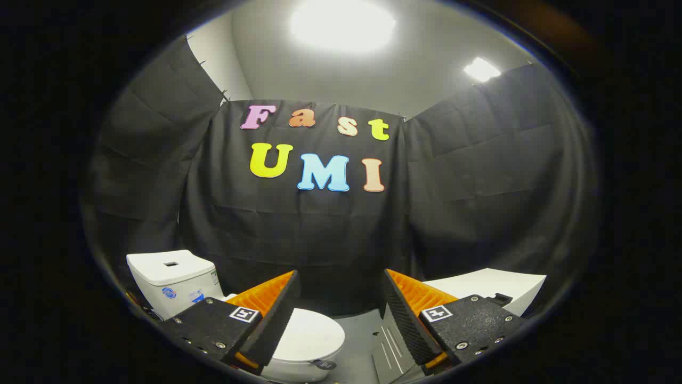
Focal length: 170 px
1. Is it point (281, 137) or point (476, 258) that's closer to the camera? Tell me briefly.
Between point (281, 137) and point (476, 258), the one closer to the camera is point (476, 258).
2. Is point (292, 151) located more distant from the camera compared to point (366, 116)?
No.
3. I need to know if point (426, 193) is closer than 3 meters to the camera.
Yes.
